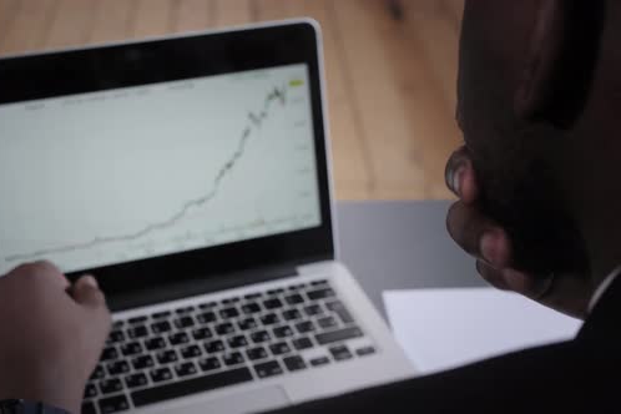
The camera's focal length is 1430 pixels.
<question>Find the distance between the laptop key located at x=191, y=387 and the camera.</question>
<answer>1.13 metres</answer>
<question>From where this photo was taken, how far away is point x=595, y=132?</question>
<answer>0.72 metres</answer>
<question>How far is the laptop screen bezel from me, looking through this camera?</question>
<answer>1.21 metres</answer>
<question>Find the depth of the laptop hinge.</question>
<answer>1.24 metres</answer>
